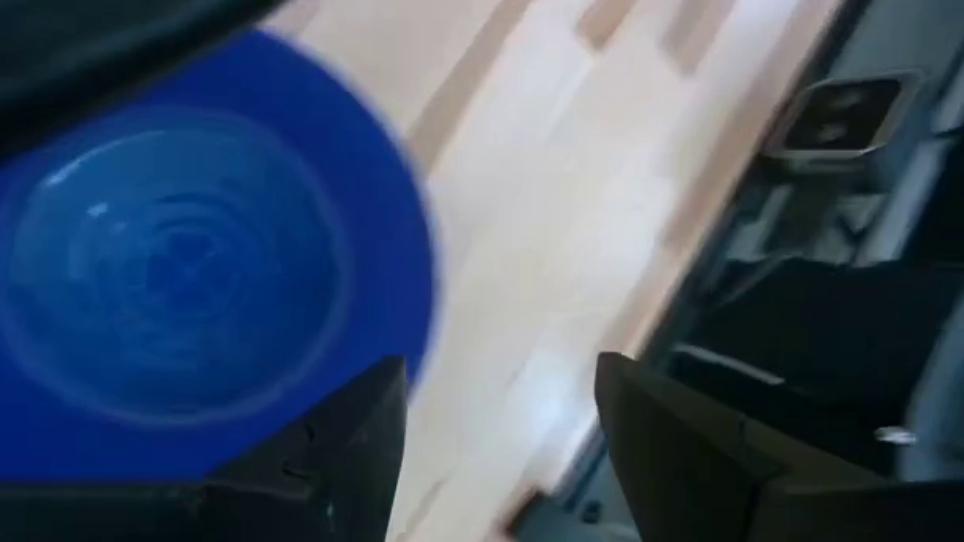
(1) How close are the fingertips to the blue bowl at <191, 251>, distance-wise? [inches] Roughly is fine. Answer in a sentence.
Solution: The separation between the fingertips and the blue bowl at <191, 251> measures 4 inches.
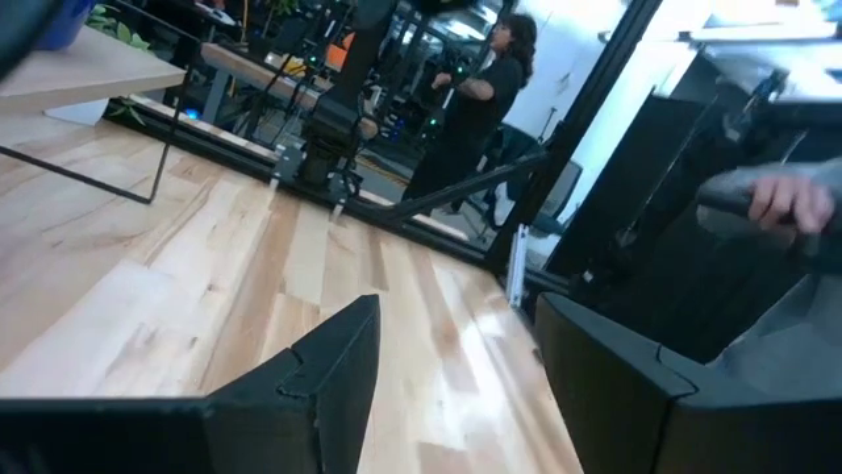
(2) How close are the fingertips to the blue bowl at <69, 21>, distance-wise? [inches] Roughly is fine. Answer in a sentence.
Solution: The separation between the fingertips and the blue bowl at <69, 21> measures 13 inches.
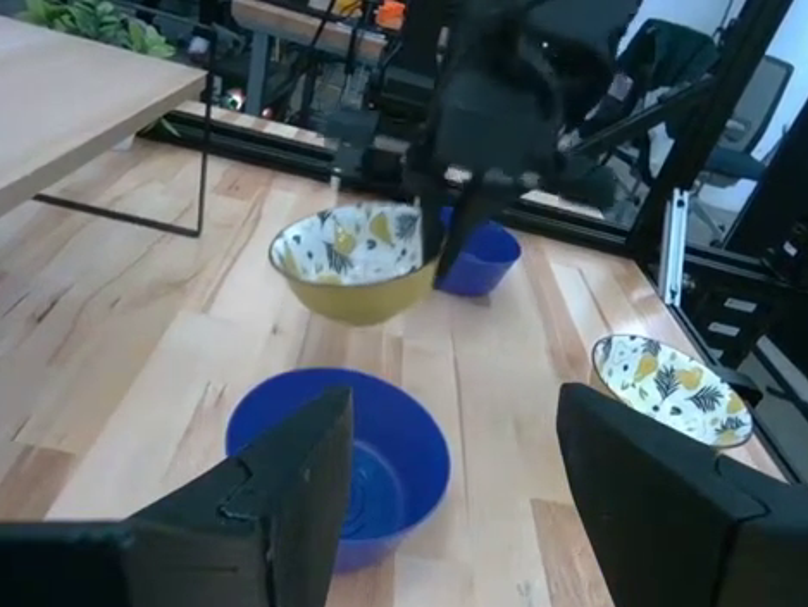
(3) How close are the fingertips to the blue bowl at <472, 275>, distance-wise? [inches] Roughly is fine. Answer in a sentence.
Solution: The separation between the fingertips and the blue bowl at <472, 275> measures 18 inches.
